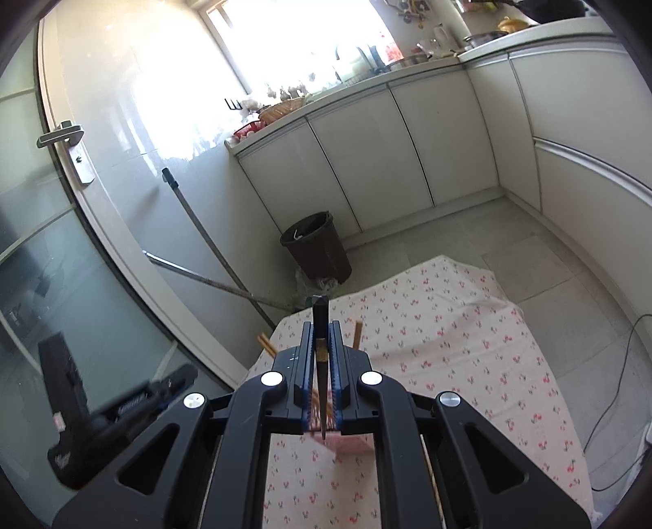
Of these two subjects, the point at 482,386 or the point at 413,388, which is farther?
the point at 413,388

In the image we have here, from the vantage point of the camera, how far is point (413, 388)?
0.355m

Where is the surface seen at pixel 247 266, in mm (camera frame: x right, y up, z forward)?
(-297, 11, 981)

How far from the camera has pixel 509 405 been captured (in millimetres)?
241

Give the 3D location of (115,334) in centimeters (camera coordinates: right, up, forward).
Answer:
(-38.1, -12.1, 33.7)

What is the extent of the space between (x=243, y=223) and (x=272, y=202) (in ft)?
0.864

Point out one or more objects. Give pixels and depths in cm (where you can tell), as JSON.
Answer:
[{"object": "dark bucket", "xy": [318, 248], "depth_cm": 104.8}, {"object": "cable", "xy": [619, 384]}, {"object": "dark chopstick", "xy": [320, 318], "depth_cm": 11.7}, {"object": "blurred basket", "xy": [351, 446], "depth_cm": 28.4}]

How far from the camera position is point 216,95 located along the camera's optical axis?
3.560ft

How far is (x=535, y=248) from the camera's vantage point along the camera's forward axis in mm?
715

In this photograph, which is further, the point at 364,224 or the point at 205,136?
the point at 364,224

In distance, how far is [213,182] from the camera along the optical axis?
36.14 inches

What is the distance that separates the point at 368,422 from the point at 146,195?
790mm

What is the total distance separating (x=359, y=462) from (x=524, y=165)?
1.121m

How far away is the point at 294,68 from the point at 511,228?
162.2 cm

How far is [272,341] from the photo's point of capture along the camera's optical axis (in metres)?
0.626

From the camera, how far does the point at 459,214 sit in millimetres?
1157

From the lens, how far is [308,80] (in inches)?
52.31

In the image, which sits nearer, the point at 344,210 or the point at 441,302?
the point at 441,302
